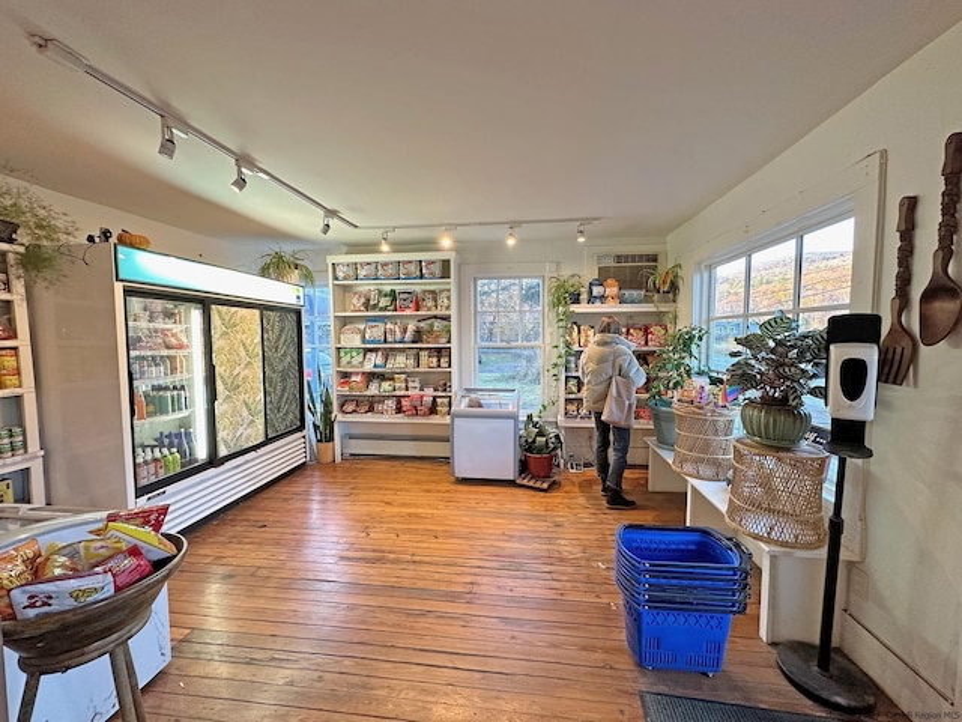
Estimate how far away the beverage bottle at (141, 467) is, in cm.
273.4
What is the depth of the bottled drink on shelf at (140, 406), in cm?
279.5
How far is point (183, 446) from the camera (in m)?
3.20
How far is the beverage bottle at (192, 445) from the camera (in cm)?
327.3
